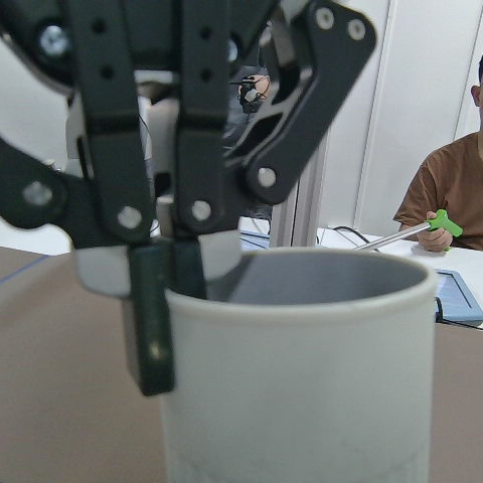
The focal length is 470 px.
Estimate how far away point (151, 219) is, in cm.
11.6
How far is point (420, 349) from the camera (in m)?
0.125
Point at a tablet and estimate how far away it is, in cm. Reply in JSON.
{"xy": [461, 307], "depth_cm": 86.7}
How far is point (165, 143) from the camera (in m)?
0.126
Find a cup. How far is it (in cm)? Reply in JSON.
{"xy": [304, 354], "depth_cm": 11.2}
